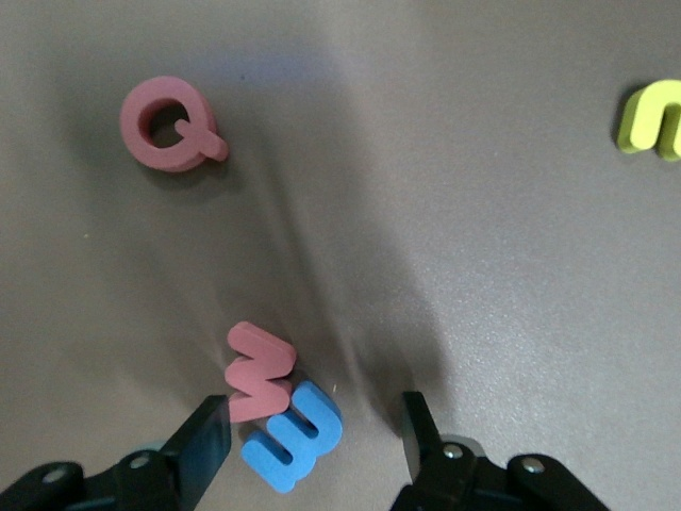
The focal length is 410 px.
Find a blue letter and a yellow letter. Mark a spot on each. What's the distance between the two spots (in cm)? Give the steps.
Blue letter: pixel (293, 437), depth ≈ 14.8 cm
Yellow letter: pixel (655, 118), depth ≈ 13.8 cm
Difference in the image plane ≈ 16.7 cm
Depth difference = 14.8 - 13.8 = 1.0 cm
Straight-line distance = √(difference in the image plane² + depth difference²) = √(16.7² + 1.0²) = 16.7 cm
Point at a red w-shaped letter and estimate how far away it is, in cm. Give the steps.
Pixel: (258, 372)
Opposite edges: (257, 419), (262, 331)
Size in pixels = √((262 - 257)² + (419 - 331)²) = 88 px
Real size ≈ 3.2 cm
Depth = focal length × real size / size in pixels = 410 × 3.2 / 88 = 14.9 cm
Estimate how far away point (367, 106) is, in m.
0.151
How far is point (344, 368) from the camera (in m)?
0.154
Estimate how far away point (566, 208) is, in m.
0.149
